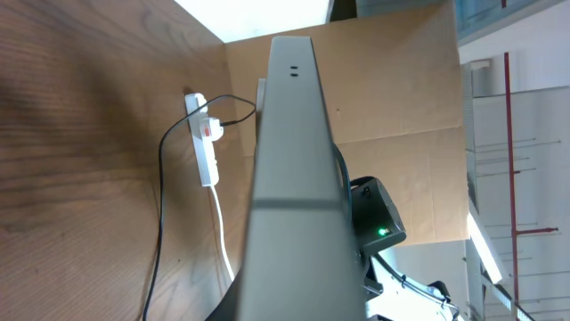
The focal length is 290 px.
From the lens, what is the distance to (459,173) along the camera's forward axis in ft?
3.37

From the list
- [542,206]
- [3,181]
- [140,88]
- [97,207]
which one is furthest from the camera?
[542,206]

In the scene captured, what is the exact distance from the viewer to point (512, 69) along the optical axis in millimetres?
2941

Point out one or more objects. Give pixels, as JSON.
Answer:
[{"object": "white cord", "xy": [223, 245]}, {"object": "phone", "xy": [287, 178]}]

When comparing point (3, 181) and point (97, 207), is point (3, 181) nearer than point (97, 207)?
Yes

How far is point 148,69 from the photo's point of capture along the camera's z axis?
0.49 metres

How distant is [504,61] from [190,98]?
3.54 metres

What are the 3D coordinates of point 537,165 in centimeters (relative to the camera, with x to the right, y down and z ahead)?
(273.9, 4.6, 313.7)

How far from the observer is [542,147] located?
3097 mm

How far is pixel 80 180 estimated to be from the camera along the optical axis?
1.028ft

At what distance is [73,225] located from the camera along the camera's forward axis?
0.30 meters

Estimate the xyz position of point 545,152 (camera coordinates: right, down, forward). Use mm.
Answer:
(2796, -90, 3102)

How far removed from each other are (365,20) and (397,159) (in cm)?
48.9

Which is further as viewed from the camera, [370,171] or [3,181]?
[370,171]

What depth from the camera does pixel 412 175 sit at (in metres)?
1.04

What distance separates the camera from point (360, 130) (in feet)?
3.38

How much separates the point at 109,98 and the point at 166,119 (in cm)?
15.5

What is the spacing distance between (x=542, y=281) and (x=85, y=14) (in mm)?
4616
